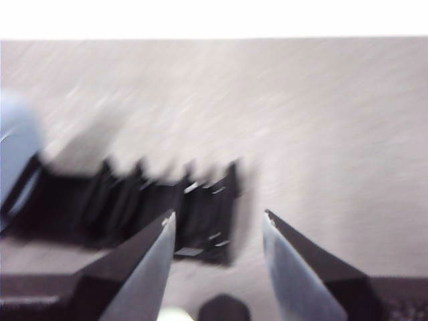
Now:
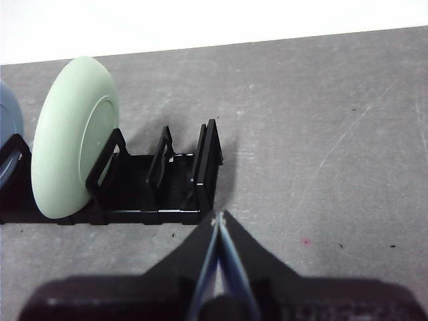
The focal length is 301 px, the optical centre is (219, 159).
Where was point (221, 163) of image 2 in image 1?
[240, 195]
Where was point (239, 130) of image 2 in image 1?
[261, 153]
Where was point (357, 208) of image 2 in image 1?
[375, 263]
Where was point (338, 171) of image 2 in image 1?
[360, 217]
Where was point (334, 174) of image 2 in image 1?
[355, 220]
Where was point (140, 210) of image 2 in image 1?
hidden
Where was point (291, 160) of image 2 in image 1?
[313, 197]
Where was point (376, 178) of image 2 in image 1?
[397, 229]
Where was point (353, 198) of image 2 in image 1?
[372, 251]
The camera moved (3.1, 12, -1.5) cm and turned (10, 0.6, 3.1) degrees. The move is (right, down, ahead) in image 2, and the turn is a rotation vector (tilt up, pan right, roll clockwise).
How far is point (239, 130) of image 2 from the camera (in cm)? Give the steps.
Match in image 1: (261, 153)
Lens distortion: small
With the camera's turn undone = (261, 153) rotated by (-10, -0.6, -3.1) degrees = (259, 204)
Shift in y = 204 - 130 = 74 px
Pixels from centre = 204 - 159 = 45 px
Depth = (focal length * move down - pixels from centre * move ahead) / shift = (301 * 12 - 45 * (-1.5)) / 74 = (3612 - (-67.5)) / 74 = 3679.5 / 74 = 49.7 cm
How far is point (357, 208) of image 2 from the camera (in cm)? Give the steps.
Match in image 1: (375, 263)
Lens distortion: small
With the camera's turn undone = (375, 263) rotated by (-10, -0.6, -3.1) degrees = (390, 316)
Shift in y = 316 - 208 = 108 px
Pixels from centre = 316 - 159 = 157 px
Depth = (focal length * move down - pixels from centre * move ahead) / shift = (301 * 12 - 157 * (-1.5)) / 108 = (3612 - (-235.5)) / 108 = 3847.5 / 108 = 35.6 cm
